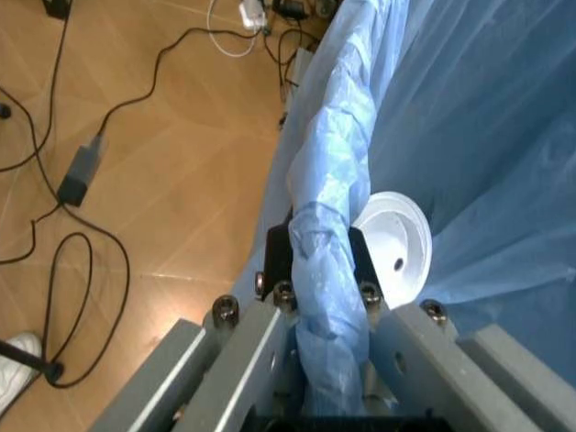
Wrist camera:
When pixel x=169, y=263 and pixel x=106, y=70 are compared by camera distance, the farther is pixel x=106, y=70.
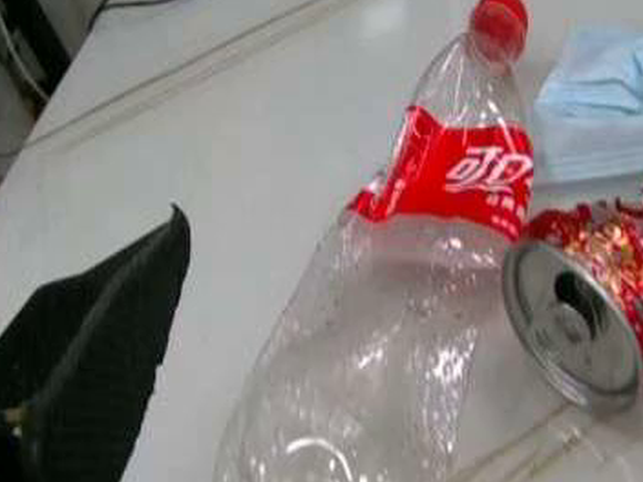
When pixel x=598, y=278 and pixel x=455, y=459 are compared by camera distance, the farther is pixel x=455, y=459.
